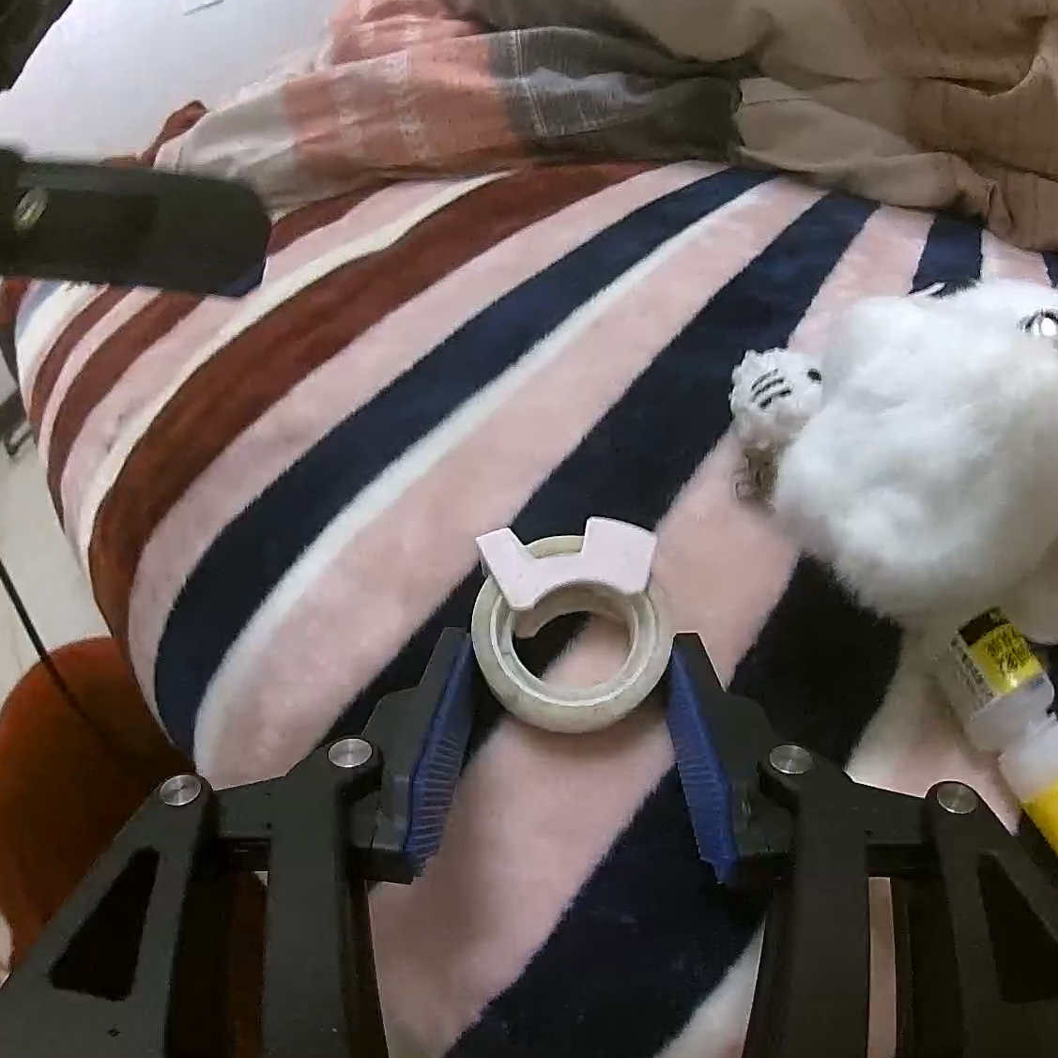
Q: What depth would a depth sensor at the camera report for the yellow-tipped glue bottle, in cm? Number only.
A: 8.7
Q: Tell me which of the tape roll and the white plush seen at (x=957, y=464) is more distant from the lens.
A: tape roll
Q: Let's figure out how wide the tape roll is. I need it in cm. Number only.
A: 3.9
